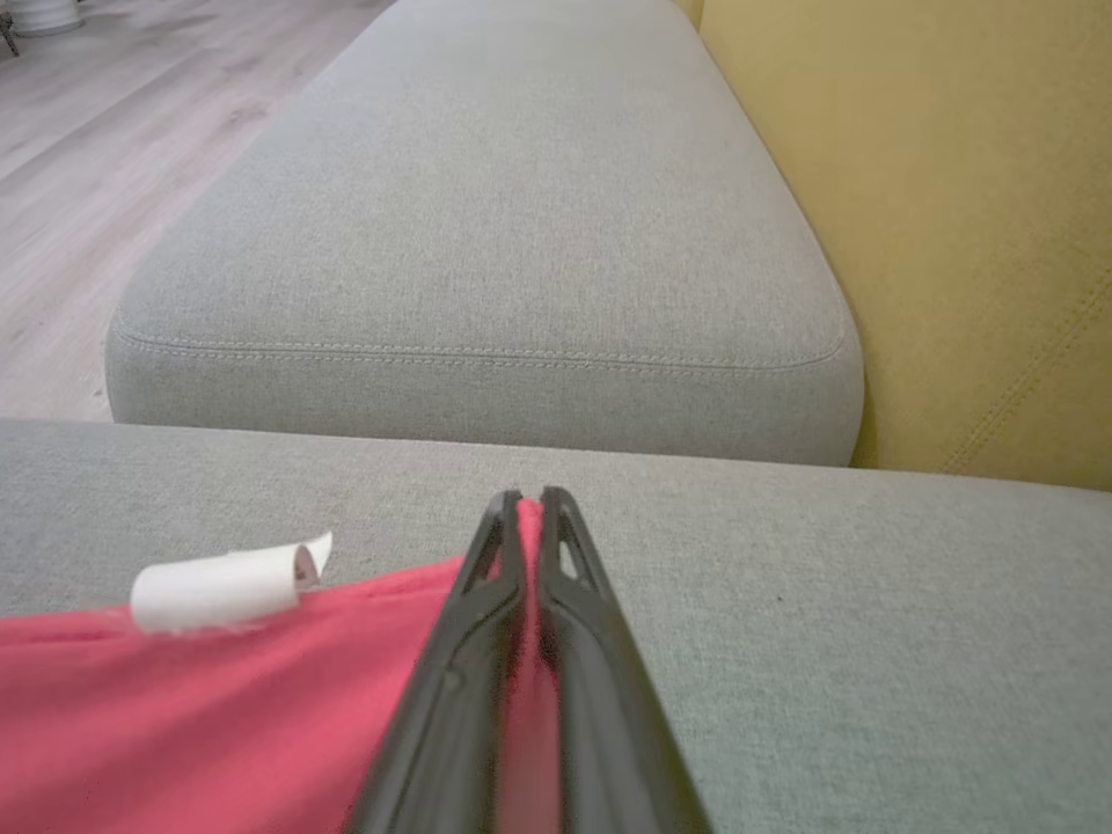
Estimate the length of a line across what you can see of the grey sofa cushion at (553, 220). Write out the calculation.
True size ≈ 49.2 cm
Opposite edges: (200, 199), (812, 236)
Apparent size = √((812 − 200)² + (236 − 199)²) = 613 px
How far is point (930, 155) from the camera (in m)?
0.364
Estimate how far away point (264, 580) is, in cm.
17.2
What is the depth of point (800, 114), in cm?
56.7
